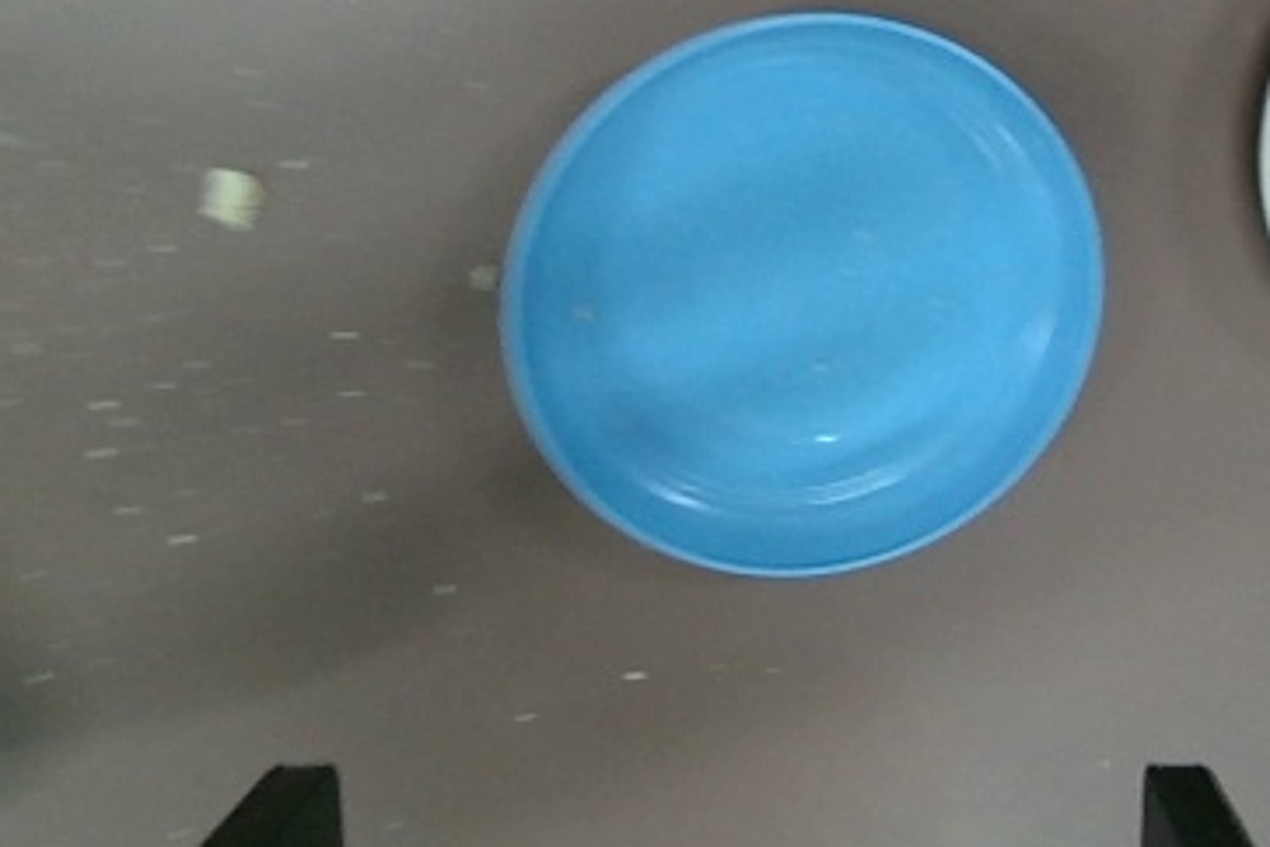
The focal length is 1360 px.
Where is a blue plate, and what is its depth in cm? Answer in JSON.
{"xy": [802, 274], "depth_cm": 46.2}
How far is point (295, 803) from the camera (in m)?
0.138
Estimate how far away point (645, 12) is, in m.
0.428
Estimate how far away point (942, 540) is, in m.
0.514
